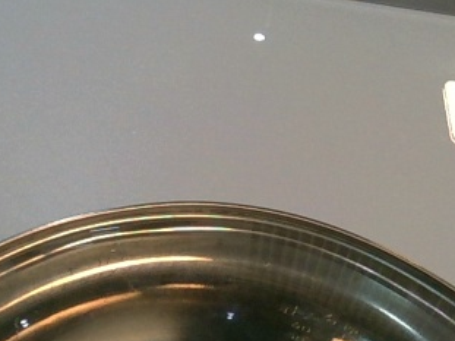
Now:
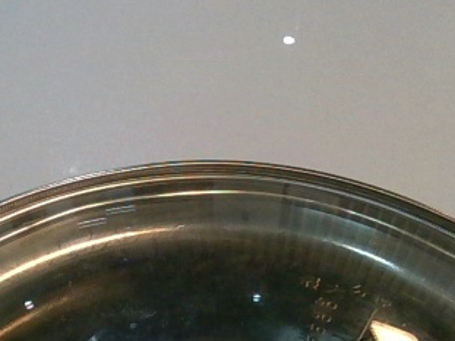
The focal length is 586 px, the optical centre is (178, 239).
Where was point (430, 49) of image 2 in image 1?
[393, 75]
